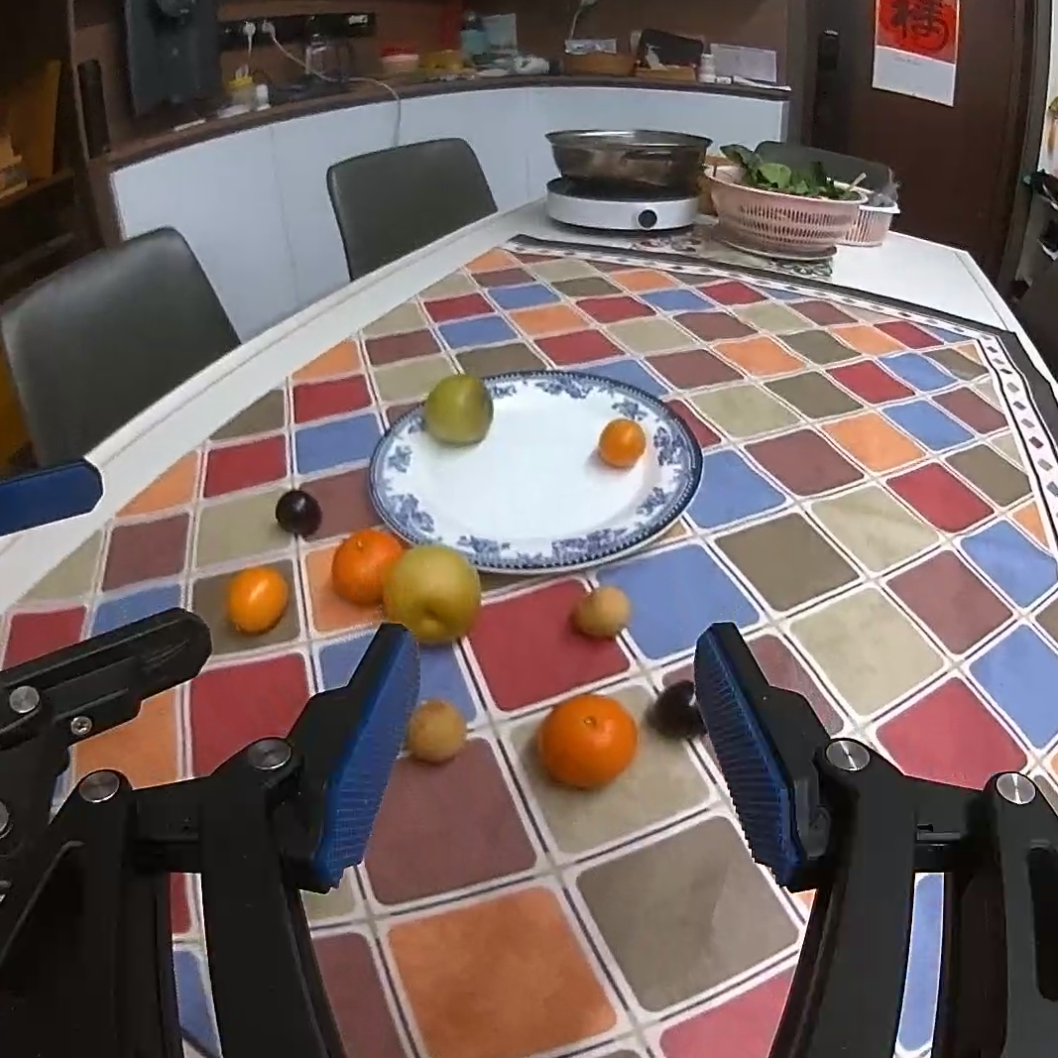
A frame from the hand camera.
Let's figure out how wide the yellow-green fruit seen at <456, 412> is. Answer in a sentence.
=> The real width of the yellow-green fruit seen at <456, 412> is roughly 1.9 inches.
I want to know how far the small brown fruit seen at <434, 735> is from the camera. Answer in a sentence.
=> The depth of the small brown fruit seen at <434, 735> is 9.1 inches.
Work out how far the blue-and-white plate is from the camera's viewpoint. Answer in a sentence.
=> The z-distance from the camera to the blue-and-white plate is 15.0 inches.
